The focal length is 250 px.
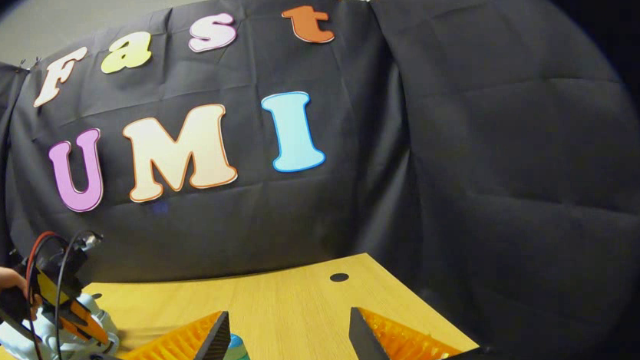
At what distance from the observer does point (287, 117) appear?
84.8 cm

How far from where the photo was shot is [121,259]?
25.59 inches

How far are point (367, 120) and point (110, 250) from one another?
3.749ft

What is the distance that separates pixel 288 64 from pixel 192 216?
740 mm

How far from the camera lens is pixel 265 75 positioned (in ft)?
2.790

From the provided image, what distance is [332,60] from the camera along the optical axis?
3.033 ft

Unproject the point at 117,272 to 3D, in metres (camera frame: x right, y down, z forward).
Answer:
(-0.775, 0.384, 0.645)

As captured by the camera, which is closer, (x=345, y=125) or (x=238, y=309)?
(x=238, y=309)

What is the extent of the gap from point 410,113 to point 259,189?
2.283ft

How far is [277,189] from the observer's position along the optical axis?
0.819 meters

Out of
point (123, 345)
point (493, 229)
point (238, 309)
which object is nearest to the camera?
point (123, 345)

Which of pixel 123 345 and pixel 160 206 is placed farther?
pixel 160 206

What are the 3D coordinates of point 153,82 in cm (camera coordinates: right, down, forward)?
(-61.9, -46.0, 72.9)

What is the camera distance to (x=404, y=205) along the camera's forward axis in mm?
966

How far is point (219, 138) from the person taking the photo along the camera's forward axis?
30.75 inches

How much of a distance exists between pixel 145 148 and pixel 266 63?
0.581m

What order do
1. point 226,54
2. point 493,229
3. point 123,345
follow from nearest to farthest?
point 123,345 < point 493,229 < point 226,54

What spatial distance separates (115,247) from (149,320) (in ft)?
1.238

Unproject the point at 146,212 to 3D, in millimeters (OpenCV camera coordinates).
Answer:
(-588, 111, 684)

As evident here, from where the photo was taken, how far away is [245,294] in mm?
653

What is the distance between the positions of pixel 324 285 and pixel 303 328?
220mm

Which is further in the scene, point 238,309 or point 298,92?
point 298,92

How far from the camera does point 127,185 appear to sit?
663mm
